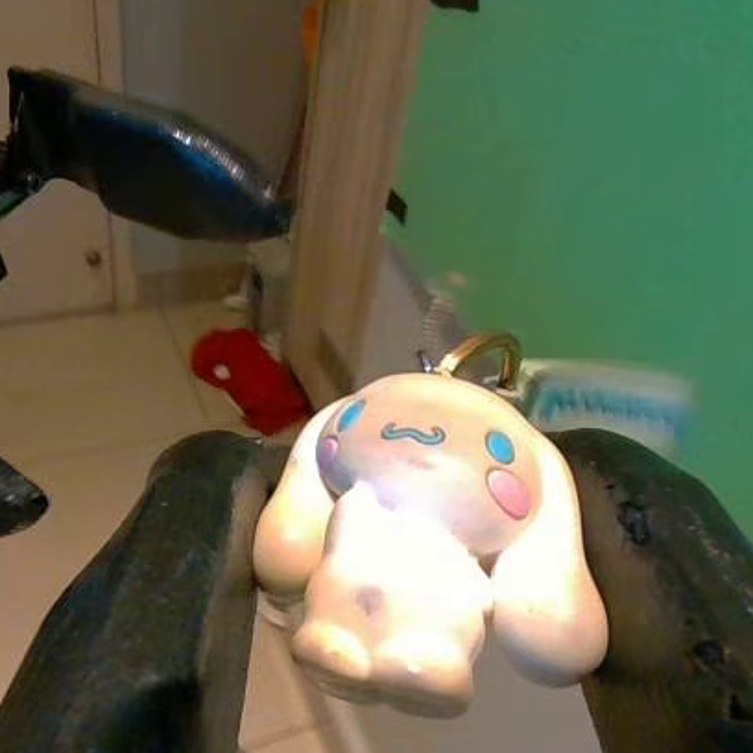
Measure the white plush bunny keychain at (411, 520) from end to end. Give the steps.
Physical size: about 3.4 cm
Opposite edges: (358, 392), (472, 667)
Size in pixels = sqrt((472 - 358)^2 + (667 - 392)^2) = 298 px
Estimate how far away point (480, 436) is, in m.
0.08
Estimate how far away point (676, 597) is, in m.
0.07
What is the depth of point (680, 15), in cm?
30.9
